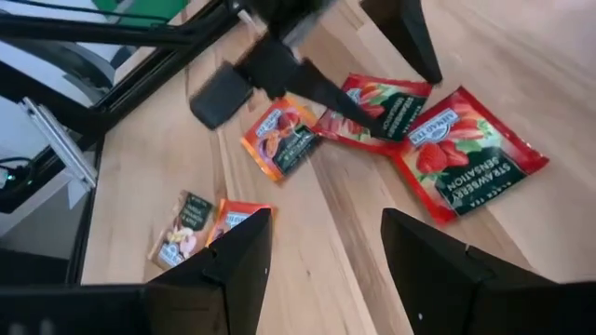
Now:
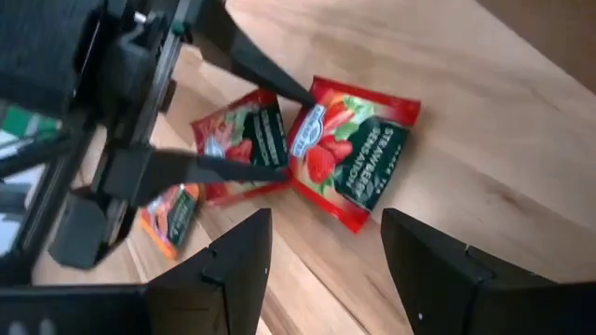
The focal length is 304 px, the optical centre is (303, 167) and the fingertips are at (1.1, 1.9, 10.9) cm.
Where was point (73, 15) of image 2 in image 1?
out of view
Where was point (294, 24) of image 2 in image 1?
[480, 32]
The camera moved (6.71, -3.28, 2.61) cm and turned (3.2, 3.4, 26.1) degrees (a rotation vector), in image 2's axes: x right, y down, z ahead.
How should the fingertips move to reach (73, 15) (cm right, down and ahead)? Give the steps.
In image 1: out of view, so can't triangulate
Depth ~ 9.1 cm
Right of the camera ~ -7.0 cm
Down from the camera ~ -4.6 cm
From the fingertips = (right, down, depth) - fingertips = (-7.0, -4.6, 9.1) - (1.1, 1.9, 10.9) = (-8.1, -6.5, -1.8) cm
Between the fingers? no
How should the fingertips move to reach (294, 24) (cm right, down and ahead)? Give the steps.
In image 1: (480, 32)
Lens distortion: small
Without the rotation = (480, 32) rotated by (-3.2, -3.4, -26.1) degrees = (384, -2)
Disparity in x = 384 - 294 = 90 px
Pixels from centre = 384 - 303 = 81 px
Depth = (focal length * move right - pixels from centre * move ahead) / disparity = (304 * 6.71 - 81 * 2.61) / 90 = (2039.84 - 211.41) / 90 = 1828.43 / 90 = 20.3 cm
Right of the camera = (x - centre x) * depth / focal length = (294 - 303) * 20.3 / 304 = -0.6 cm
Down from the camera = (y - centre y) * depth / focal length = (24 - 167) * 20.3 / 304 = -9.5 cm
From the fingertips = (right, down, depth) - fingertips = (-0.6, -9.5, 20.3) - (1.1, 1.9, 10.9) = (-1.7, -11.4, 9.4) cm
Between the fingers? no
